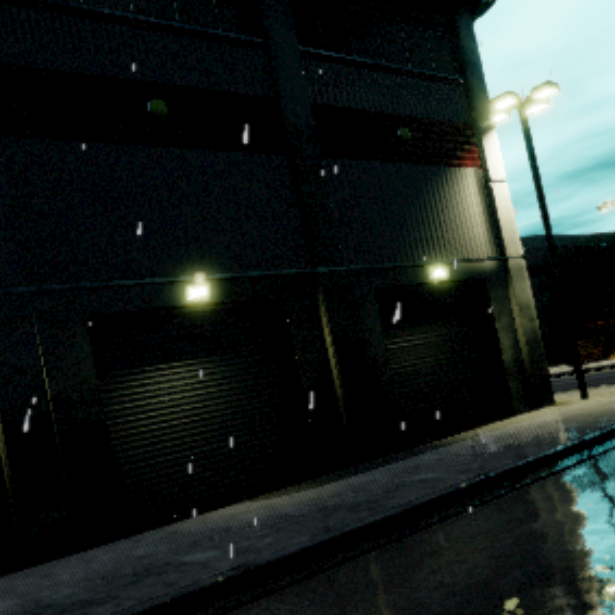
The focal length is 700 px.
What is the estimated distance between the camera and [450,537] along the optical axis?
902 centimetres

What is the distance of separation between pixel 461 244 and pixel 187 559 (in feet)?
47.7

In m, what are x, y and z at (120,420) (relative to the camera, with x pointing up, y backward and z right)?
(-2.35, -13.82, -3.80)

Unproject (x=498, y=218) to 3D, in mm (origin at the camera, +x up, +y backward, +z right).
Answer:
(2685, -22667, 6044)

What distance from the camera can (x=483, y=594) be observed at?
6579mm

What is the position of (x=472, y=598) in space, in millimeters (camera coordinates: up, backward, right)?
(-2843, -6515, 1590)

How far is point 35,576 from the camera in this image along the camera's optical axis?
34.9 ft

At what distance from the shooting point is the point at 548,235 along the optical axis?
2292cm

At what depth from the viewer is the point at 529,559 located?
7.41m

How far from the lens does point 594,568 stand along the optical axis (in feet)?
22.0

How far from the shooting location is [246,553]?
367 inches

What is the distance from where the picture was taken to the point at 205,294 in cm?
1519

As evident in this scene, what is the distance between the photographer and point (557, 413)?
63.8ft
